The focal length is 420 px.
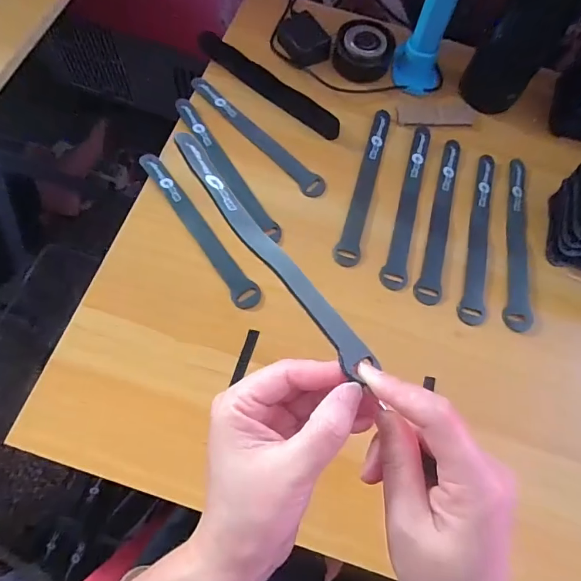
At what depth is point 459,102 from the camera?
525 mm

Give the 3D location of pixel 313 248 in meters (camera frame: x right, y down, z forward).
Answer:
(0.023, -0.042, 0.417)

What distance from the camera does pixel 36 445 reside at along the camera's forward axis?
1.040 feet

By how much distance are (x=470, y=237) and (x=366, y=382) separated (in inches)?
11.64

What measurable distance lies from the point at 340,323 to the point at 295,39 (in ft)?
1.531

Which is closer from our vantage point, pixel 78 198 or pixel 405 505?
pixel 405 505

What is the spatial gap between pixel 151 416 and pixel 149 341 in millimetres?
66

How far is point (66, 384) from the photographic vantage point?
342mm

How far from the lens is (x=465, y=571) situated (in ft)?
0.593

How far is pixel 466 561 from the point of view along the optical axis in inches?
7.10

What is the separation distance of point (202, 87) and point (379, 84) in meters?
0.220

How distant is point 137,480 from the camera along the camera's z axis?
0.329 meters

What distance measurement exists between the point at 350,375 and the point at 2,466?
0.807 m

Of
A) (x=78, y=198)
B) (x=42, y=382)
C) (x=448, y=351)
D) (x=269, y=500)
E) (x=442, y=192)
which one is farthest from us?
(x=78, y=198)

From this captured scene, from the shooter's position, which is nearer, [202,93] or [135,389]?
[135,389]

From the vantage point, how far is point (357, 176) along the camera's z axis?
1.509 ft

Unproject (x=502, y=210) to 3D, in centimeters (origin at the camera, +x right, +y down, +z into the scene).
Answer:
(23.2, -8.8, 45.6)

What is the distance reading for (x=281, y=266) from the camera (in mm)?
239

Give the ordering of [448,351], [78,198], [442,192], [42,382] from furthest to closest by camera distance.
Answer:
[78,198], [442,192], [448,351], [42,382]

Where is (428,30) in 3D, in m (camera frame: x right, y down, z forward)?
(0.164, -0.307, 0.493)

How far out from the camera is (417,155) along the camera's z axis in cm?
47.3

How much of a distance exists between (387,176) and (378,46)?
186 mm

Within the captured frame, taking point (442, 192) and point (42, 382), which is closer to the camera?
point (42, 382)
